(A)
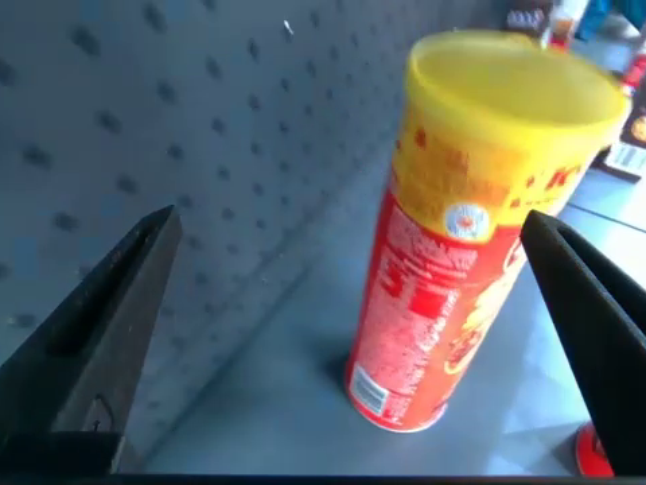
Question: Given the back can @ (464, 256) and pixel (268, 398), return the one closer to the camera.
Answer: The back can @ (464, 256) is closer.

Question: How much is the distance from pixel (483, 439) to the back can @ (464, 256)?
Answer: About 159 mm.

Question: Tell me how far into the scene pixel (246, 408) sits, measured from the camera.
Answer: Its depth is about 248 mm.

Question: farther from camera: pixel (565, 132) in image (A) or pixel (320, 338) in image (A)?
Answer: The more distant is pixel (320, 338) in image (A).

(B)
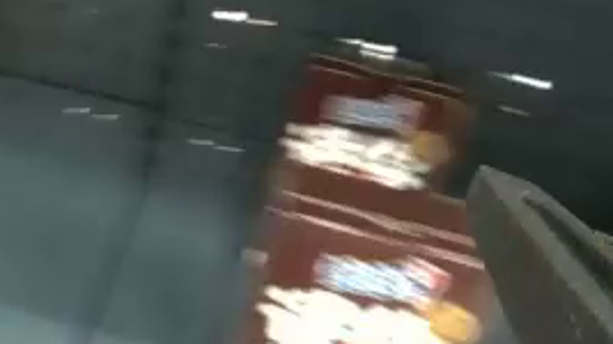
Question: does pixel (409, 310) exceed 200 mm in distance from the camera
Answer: yes

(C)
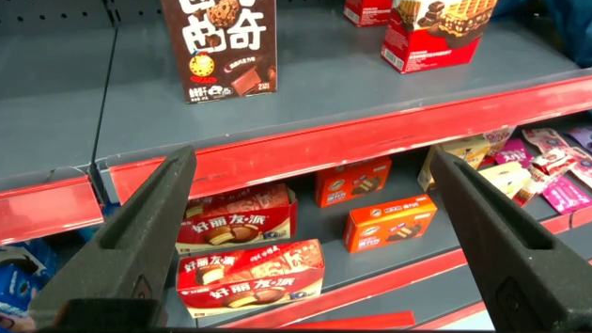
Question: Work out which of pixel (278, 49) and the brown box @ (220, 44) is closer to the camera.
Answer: The closer one is the brown box @ (220, 44).

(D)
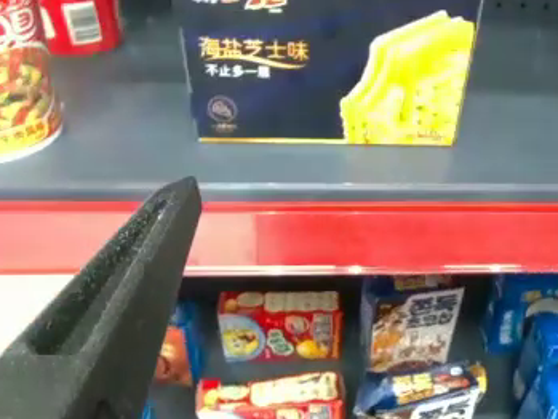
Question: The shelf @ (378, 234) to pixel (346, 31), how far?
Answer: My estimate is 119 mm.

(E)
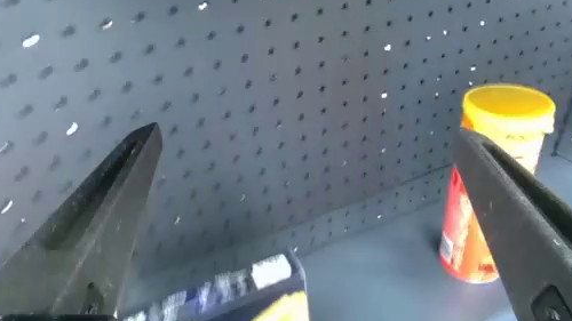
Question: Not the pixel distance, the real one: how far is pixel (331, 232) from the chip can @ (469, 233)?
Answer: ~159 mm

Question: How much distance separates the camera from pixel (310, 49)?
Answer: Roughly 380 mm.

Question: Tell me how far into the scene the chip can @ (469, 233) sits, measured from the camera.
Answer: The camera is 371 mm from the chip can @ (469, 233).

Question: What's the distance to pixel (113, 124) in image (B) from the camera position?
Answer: It's 584 mm away.

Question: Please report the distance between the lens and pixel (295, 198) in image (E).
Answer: The camera is 455 mm from pixel (295, 198) in image (E).

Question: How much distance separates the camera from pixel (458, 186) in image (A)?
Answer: Looks like 127 mm.

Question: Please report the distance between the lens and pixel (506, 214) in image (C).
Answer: Estimated at 90 mm.

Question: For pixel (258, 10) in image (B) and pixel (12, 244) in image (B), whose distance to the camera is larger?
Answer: Probably pixel (258, 10) in image (B).

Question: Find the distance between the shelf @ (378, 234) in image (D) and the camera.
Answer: Approximately 313 mm.

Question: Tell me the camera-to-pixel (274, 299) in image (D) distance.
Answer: About 627 mm.

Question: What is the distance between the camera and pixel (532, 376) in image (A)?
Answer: Roughly 284 mm.

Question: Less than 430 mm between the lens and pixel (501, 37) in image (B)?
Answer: no

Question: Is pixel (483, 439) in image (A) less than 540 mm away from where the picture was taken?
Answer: yes

